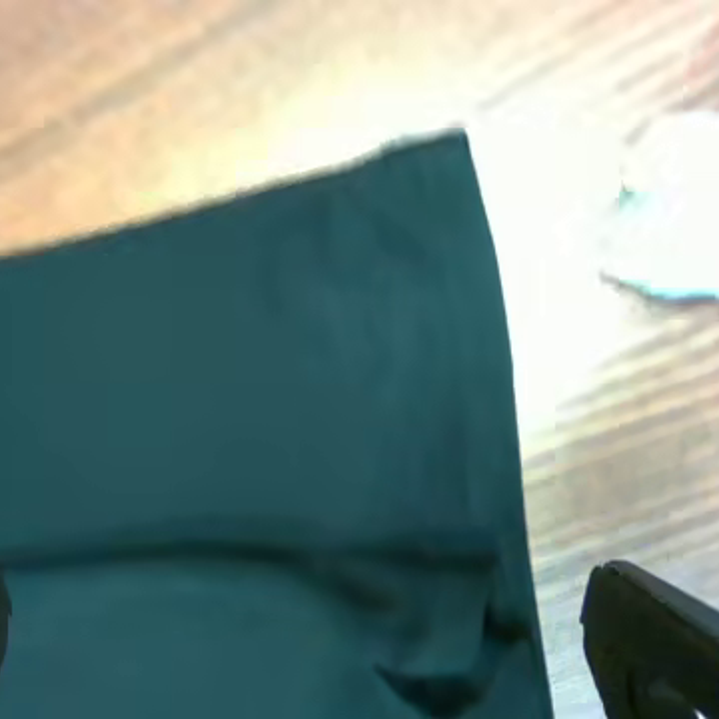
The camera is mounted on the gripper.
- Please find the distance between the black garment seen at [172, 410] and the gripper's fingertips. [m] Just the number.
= 0.217
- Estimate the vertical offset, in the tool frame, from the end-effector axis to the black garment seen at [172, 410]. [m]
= down by 0.078
